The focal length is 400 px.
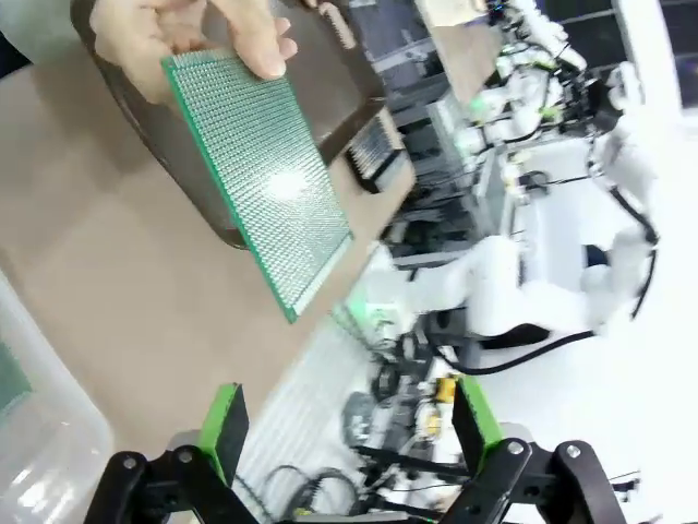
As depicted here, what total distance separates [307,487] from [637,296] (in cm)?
90.1

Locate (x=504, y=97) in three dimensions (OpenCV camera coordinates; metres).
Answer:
(1.036, -1.132, 2.336)

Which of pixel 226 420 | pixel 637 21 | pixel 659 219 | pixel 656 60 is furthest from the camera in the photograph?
pixel 656 60

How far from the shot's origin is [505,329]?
860 mm

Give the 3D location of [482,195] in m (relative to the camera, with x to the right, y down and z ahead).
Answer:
(0.685, -0.364, 1.934)

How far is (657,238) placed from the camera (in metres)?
0.602

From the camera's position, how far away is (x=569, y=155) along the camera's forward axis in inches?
153.53

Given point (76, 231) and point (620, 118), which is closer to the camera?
point (76, 231)

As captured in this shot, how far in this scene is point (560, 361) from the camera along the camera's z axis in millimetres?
2648

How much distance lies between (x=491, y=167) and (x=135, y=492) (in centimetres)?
232.1

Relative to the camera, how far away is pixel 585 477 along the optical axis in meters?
0.076

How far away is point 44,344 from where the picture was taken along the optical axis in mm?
259

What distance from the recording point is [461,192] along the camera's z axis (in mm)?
1944

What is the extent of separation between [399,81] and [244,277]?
300.0 centimetres

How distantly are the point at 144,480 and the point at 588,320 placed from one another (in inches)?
39.78

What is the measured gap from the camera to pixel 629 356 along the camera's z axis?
7.714 feet

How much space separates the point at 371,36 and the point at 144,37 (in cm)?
327.8

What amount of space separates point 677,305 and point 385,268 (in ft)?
9.259

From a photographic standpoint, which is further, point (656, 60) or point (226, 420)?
point (656, 60)

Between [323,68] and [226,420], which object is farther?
[323,68]

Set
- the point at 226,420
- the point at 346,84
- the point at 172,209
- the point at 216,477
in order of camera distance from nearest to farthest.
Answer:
the point at 216,477 → the point at 226,420 → the point at 172,209 → the point at 346,84

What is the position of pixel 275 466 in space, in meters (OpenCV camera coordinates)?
(-0.157, 0.422, 0.747)

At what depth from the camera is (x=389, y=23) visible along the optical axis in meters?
3.187
